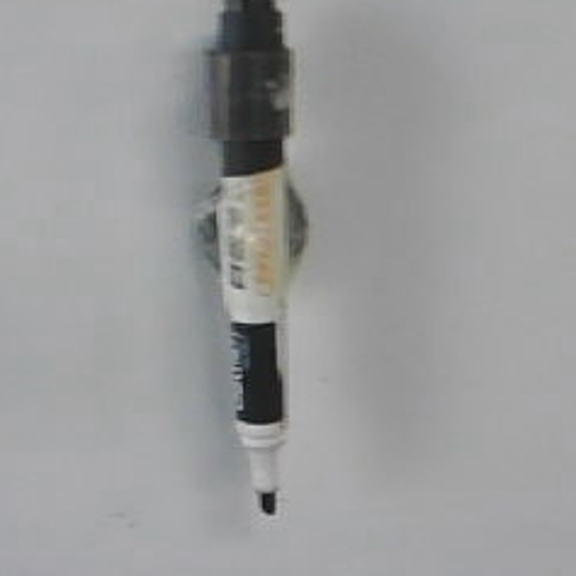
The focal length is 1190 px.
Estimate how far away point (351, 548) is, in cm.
36.7
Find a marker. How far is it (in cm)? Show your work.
Position in the image: (246, 61)
Endpoints: (219, 252), (288, 252)
Apparent span = 288 - 219 = 69 px
Real span: about 1.7 cm
Distance = focal length * real span / apparent span = 1190 * 1.7 / 69 = 29.3 cm
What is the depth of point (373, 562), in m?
0.369
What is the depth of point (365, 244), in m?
0.329
